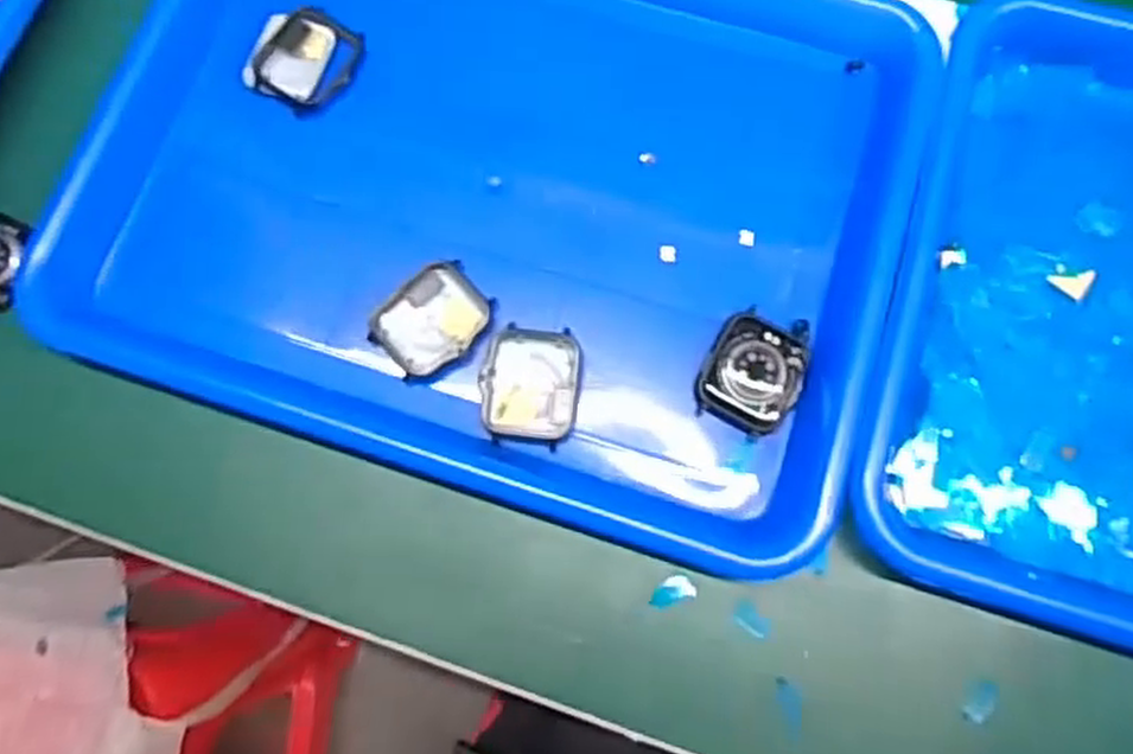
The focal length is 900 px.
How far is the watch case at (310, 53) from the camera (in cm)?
41.3
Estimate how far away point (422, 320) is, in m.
0.369
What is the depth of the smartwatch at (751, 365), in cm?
36.0
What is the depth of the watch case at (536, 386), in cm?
36.2
